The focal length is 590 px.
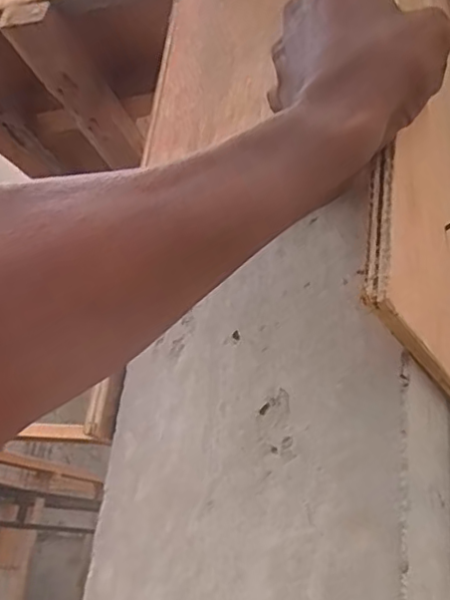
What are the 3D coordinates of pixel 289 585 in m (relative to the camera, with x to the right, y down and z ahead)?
(0.030, 0.135, 0.270)

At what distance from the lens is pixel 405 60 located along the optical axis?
0.804 ft

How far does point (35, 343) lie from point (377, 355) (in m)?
0.173

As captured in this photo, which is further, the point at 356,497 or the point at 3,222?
the point at 356,497

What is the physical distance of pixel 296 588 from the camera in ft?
0.877

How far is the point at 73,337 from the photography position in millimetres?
188

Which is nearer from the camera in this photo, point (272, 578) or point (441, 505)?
point (272, 578)

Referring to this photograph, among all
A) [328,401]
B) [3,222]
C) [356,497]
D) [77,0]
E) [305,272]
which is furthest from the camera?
[77,0]

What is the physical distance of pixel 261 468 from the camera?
30.3cm

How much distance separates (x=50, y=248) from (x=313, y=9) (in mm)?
170

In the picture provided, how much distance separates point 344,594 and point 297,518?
0.042 m

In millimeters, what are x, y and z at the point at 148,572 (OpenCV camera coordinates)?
(-40, 145, 312)

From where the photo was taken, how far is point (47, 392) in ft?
0.618

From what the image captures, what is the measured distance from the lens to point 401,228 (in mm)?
261

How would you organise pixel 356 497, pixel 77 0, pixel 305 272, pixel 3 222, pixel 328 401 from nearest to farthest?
pixel 3 222 < pixel 356 497 < pixel 328 401 < pixel 305 272 < pixel 77 0

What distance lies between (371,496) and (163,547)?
0.119m

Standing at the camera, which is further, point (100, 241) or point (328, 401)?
point (328, 401)

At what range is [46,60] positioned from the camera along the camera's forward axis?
0.722 meters

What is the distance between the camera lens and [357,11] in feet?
0.829

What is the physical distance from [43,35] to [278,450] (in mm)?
583

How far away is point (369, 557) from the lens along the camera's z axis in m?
0.254

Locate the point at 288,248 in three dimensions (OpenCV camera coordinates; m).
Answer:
(0.038, -0.030, 0.351)

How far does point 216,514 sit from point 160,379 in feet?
0.302
